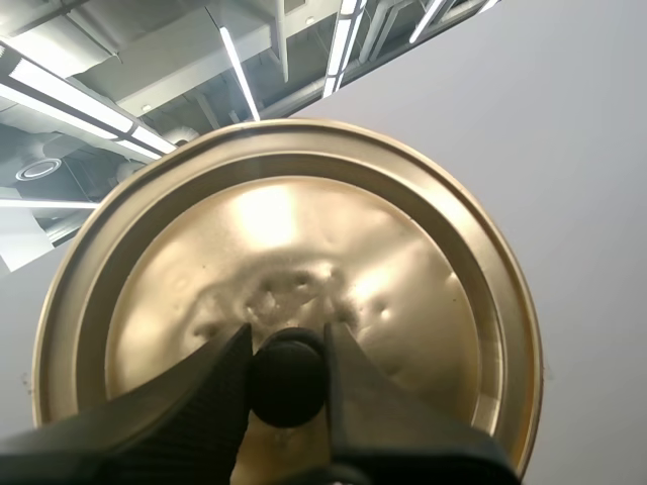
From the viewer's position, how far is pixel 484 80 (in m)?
0.352

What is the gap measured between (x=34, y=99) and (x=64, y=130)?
913mm

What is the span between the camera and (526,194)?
0.345 meters

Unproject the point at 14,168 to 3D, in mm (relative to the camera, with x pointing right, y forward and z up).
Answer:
(-2199, 2707, 511)

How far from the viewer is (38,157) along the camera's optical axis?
2758 millimetres

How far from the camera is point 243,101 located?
3.408m

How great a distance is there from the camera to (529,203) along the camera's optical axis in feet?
1.128

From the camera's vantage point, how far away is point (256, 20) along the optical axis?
250.2 cm

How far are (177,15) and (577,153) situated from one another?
246.3cm

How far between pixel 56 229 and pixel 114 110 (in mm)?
1387

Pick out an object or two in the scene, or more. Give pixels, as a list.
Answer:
- round gold lid (304,223)

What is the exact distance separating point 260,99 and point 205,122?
0.534 m

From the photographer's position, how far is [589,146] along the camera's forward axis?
13.72 inches

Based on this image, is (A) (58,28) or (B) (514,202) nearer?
(B) (514,202)

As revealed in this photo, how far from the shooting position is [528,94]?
35.2cm

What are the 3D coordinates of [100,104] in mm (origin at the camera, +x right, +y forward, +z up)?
(-1317, 2228, 785)

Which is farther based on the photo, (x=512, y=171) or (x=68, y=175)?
(x=68, y=175)

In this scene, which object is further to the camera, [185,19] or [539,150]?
[185,19]
